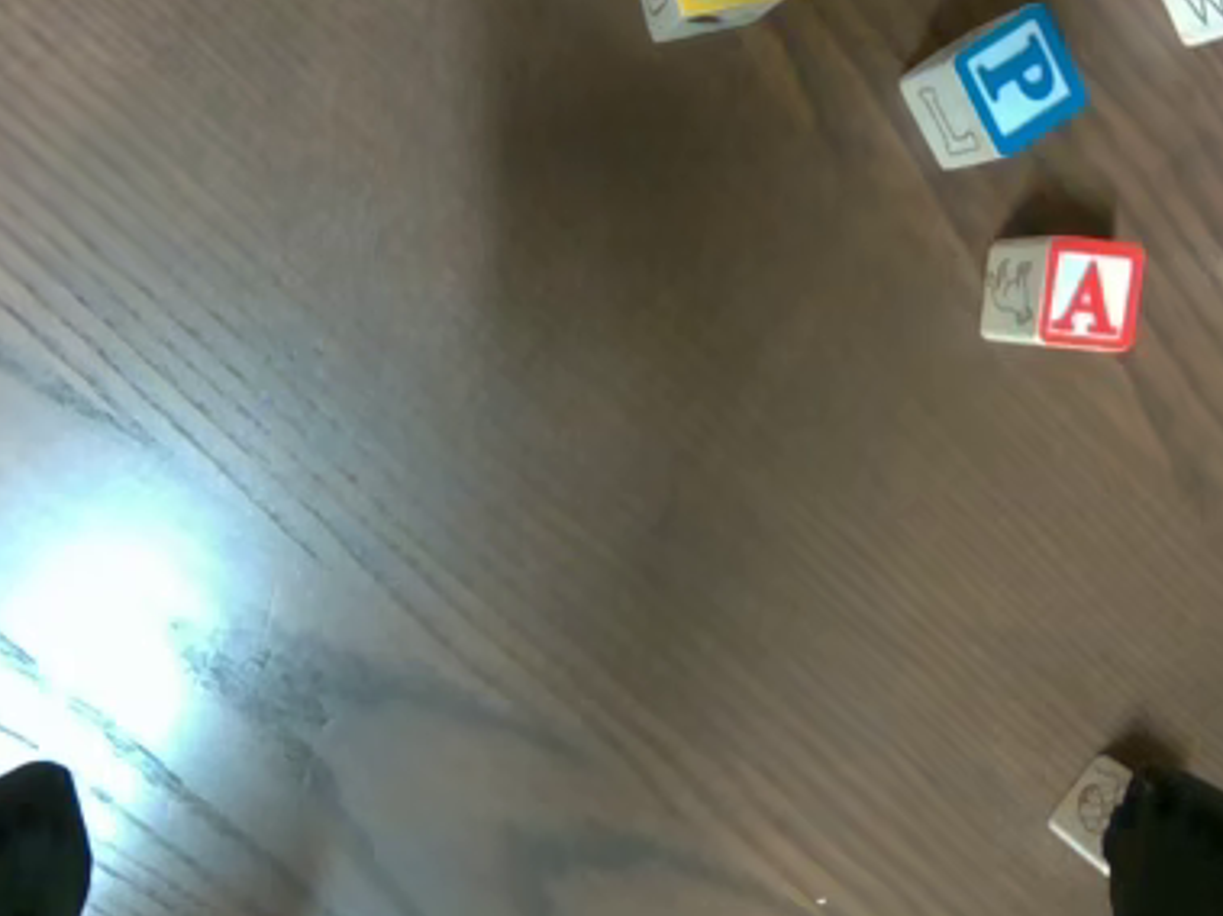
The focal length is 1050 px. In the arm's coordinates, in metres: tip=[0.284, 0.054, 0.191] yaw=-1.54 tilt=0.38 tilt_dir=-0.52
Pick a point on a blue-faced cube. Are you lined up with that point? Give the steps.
Blue-faced cube: at (992, 95)
Going straight down, the gripper lands at: (436, 481)
Offset right in the picture ≈ 0.141 m
Offset up in the picture ≈ 0.103 m
Picture right, in the arm's axes = (cos(yaw), sin(yaw)) = (cos(-1.54), sin(-1.54)) = (0.031, -1.000)
Picture up, in the arm's axes = (-sin(yaw), cos(yaw)) = (1.000, 0.031)
Move = offset right × picture right + offset up × picture up = 0.141 × (0.031, -1.000) + 0.103 × (1.000, 0.031) = (0.107, -0.138) m
New position = tip + move = (0.284, 0.054) + (0.107, -0.138) = (0.391, -0.084) m
Distance to move = √(0.107² + (-0.138)²) = 0.175 m
Lined up (within 0.02 m)? 0.175 ≥ 0.02, so no
